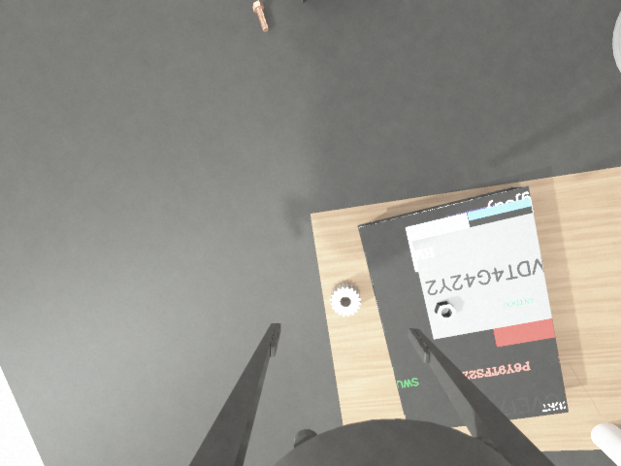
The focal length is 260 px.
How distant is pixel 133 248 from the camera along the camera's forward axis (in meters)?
0.259

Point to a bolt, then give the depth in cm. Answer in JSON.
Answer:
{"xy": [259, 12], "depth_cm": 21.3}

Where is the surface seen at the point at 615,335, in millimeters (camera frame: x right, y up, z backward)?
(255, -86, -220)

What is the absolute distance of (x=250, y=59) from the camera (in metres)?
0.224

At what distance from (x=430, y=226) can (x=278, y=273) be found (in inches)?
5.38

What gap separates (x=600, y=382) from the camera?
226 millimetres

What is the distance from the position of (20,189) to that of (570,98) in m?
0.500

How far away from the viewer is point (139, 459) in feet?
0.957

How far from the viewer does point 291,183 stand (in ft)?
0.767

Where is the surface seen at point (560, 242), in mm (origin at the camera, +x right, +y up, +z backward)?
(205, -8, -215)

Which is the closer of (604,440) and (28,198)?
(604,440)

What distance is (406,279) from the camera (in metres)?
0.212

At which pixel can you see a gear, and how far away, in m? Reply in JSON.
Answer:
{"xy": [346, 304], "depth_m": 0.233}

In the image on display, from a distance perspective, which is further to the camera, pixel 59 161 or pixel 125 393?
pixel 125 393

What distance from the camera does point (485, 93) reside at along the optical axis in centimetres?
20.8

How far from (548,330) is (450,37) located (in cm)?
24.2

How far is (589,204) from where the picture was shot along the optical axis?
209 mm

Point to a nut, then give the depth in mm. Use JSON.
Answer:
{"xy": [446, 316], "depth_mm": 209}

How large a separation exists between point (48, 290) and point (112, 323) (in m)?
0.078

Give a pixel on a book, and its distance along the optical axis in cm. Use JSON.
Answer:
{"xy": [484, 295], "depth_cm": 20.7}

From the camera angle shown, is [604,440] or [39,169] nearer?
[604,440]
